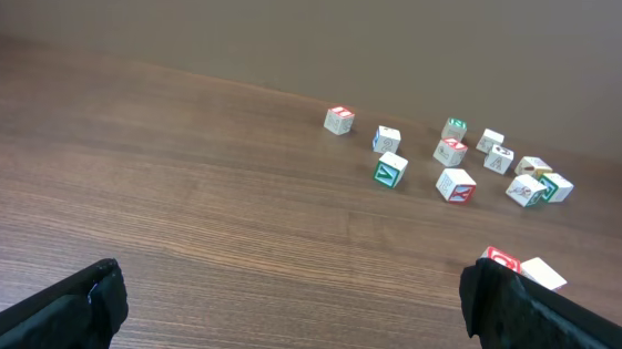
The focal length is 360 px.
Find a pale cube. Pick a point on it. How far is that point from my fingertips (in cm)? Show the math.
Where the fingertips would meet: at (296, 277), depth ≈ 9.5 cm
Pale cube: at (526, 190), depth ≈ 46.6 cm
Forward = object depth − fingertip depth = 46.6 − 9.5 = 37.1 cm
Right of the fingertips ≈ 29.6 cm
Down from the fingertips ≈ 1.8 cm
Distance = √(forward² + right² + down²) = √(37.1² + 29.6² + 1.8²) = 47.5 cm
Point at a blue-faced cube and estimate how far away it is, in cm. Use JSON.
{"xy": [388, 137], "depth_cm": 49.7}
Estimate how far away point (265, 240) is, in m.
0.330
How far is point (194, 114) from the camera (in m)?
0.491
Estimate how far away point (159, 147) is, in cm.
41.5
